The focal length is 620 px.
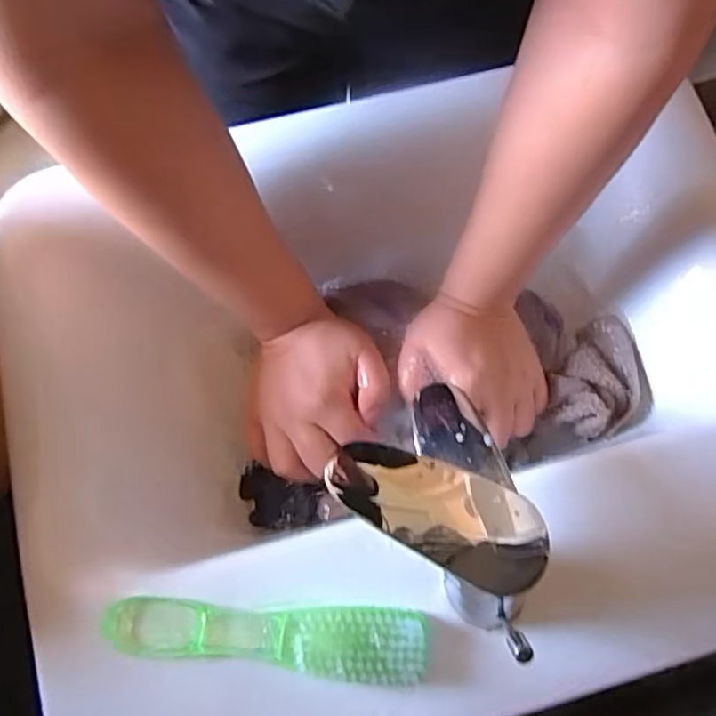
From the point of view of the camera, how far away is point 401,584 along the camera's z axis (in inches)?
15.41

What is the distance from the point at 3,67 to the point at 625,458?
405 mm

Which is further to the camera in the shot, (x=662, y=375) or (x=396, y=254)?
(x=396, y=254)

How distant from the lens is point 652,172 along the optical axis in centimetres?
46.4

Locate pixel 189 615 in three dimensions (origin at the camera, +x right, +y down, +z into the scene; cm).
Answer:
(-10.1, 15.7, 38.9)

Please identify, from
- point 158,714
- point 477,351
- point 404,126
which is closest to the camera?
point 158,714

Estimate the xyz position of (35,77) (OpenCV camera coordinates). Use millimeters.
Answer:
(-145, -127, 300)

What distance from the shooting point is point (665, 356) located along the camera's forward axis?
1.512 ft

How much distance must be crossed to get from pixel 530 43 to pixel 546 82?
26 mm

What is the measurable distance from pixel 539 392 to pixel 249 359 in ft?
0.764

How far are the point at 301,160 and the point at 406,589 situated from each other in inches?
13.12

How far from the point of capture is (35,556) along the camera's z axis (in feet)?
1.359

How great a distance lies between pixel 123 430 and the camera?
472 millimetres

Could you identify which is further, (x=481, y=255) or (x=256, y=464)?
(x=256, y=464)

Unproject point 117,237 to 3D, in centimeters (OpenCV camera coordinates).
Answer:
(-18.3, -9.3, 50.2)

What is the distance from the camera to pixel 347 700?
1.238 ft

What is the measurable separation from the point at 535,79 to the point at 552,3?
3.8 centimetres

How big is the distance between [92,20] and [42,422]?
0.860ft

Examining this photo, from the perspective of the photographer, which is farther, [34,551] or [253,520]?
[253,520]

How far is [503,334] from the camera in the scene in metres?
0.458

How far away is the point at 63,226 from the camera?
49.0cm

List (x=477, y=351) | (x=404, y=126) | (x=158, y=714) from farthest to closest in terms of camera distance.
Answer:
(x=404, y=126)
(x=477, y=351)
(x=158, y=714)

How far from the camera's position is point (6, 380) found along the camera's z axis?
445 millimetres
